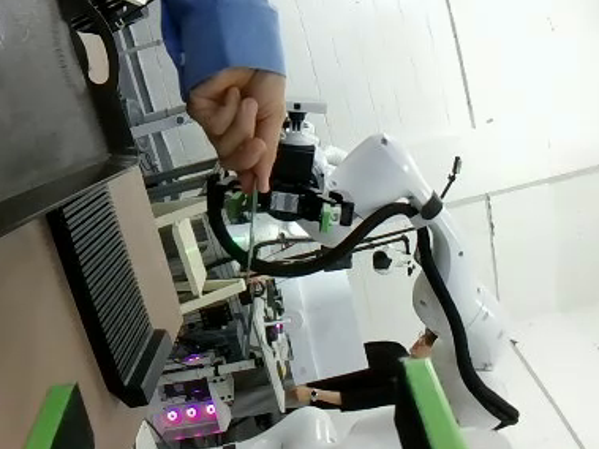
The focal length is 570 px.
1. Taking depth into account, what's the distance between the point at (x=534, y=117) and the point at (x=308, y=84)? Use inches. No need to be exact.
Roughly 74 inches in a straight line.
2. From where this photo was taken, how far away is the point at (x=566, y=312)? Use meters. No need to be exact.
Roughly 4.91 meters.
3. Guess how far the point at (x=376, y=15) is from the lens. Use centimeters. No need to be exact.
Somewhere near 415 centimeters.
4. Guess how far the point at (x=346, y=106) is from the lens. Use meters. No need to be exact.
Around 4.35 meters.
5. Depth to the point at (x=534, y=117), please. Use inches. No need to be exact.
Roughly 173 inches.
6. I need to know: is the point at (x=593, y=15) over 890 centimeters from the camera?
nope
